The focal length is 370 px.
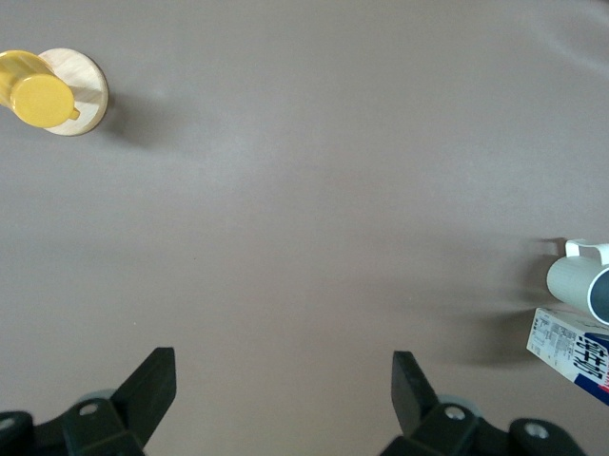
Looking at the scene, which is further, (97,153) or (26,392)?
(26,392)

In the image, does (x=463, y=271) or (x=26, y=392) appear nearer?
(x=463, y=271)

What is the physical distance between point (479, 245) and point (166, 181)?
1.666 ft

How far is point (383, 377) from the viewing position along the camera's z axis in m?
0.611

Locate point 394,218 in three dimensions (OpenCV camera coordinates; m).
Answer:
(0.137, -0.022, 0.582)

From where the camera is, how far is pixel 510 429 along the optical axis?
9.9 cm

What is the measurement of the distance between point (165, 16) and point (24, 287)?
50.4 centimetres

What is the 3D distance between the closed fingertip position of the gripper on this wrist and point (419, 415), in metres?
0.067

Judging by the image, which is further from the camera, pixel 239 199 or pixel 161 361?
pixel 239 199

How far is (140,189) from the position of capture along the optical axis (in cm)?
59.5

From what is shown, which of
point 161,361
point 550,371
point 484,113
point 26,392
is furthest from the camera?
point 26,392

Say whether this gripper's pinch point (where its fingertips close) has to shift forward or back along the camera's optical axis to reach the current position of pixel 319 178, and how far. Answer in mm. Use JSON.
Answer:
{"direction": "forward", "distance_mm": 416}

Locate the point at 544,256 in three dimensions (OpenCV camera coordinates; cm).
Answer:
(37.5, 3.8, 57.8)

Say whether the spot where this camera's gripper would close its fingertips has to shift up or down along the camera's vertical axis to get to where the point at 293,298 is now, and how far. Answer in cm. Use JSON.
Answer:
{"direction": "down", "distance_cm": 4.7}

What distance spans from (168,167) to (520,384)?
2.210 feet

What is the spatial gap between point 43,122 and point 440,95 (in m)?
0.542

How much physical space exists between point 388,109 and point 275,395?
1.648 ft

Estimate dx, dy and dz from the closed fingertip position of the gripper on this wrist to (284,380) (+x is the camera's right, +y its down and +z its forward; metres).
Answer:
(-0.029, 0.188, 0.455)

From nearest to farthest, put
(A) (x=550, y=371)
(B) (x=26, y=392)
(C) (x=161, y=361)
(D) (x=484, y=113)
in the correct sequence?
(C) (x=161, y=361) < (D) (x=484, y=113) < (A) (x=550, y=371) < (B) (x=26, y=392)

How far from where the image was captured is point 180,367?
625mm

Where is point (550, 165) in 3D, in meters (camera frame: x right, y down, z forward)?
(0.374, -0.102, 0.563)

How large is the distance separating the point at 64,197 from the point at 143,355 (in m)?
0.296

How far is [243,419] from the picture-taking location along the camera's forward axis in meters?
0.630

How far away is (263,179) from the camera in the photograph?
585 mm

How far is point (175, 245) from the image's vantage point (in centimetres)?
60.3

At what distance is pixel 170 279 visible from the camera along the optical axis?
60.9cm

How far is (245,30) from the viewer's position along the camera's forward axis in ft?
1.839
